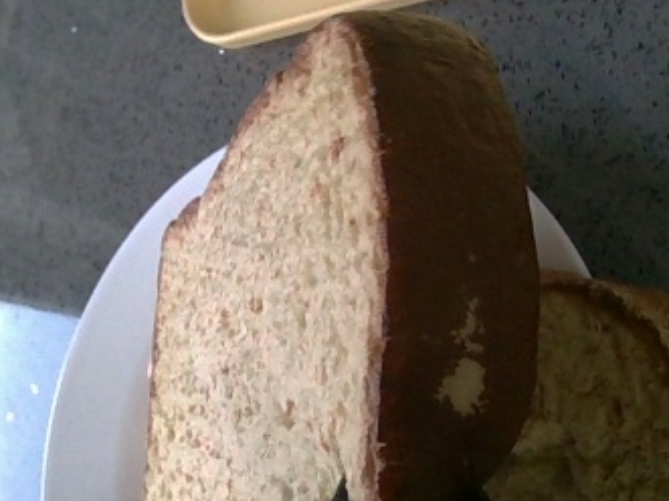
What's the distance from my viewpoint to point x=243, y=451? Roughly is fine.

approximately 0.14 metres

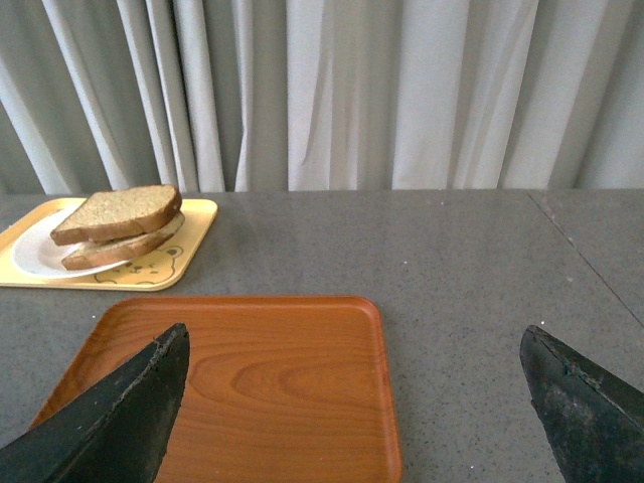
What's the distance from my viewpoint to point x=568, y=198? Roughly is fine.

approximately 0.67 metres

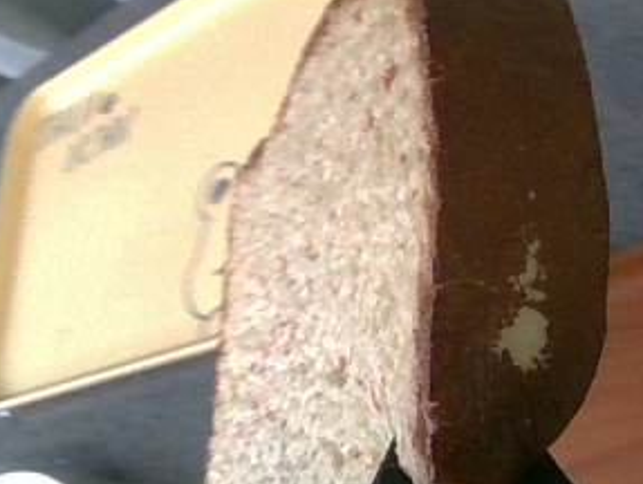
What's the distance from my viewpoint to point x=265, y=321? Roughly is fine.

approximately 0.15 metres

